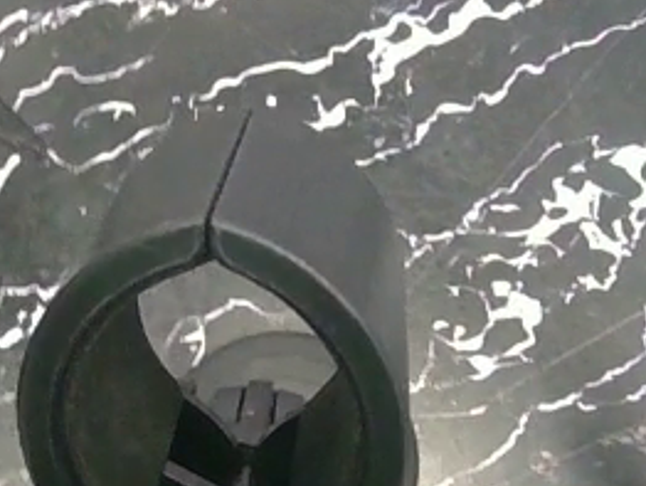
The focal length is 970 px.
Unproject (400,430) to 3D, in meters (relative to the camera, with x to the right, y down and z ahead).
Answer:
(0.008, 0.020, 0.102)

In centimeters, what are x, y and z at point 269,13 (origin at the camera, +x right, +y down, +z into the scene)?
(-2.5, -10.3, 45.4)

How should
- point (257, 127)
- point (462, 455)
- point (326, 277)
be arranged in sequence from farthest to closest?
point (462, 455) → point (257, 127) → point (326, 277)

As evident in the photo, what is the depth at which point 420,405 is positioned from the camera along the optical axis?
1.347ft

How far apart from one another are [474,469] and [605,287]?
9.7 centimetres

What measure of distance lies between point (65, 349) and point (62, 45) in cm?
36.9

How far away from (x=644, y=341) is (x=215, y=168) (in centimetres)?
35.1

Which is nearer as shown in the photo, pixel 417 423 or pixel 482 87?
pixel 417 423

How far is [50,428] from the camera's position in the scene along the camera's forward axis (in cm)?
10.7

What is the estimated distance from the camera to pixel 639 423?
412 millimetres

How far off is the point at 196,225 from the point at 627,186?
0.373 metres

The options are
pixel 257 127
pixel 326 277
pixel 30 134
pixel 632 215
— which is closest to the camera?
pixel 326 277

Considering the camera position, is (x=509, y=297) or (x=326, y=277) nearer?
(x=326, y=277)

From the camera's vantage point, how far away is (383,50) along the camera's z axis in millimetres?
451

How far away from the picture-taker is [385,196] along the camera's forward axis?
43.3 cm

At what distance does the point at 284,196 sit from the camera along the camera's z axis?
0.350ft

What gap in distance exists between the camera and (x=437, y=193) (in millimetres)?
435

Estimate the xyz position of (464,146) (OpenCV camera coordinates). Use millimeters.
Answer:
(61, -41, 441)

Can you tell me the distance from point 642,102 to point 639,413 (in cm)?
13.7

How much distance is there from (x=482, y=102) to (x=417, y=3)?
0.178 feet

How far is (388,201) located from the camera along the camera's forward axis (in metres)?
0.433

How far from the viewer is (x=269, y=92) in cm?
44.4

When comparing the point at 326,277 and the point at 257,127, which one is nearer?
the point at 326,277
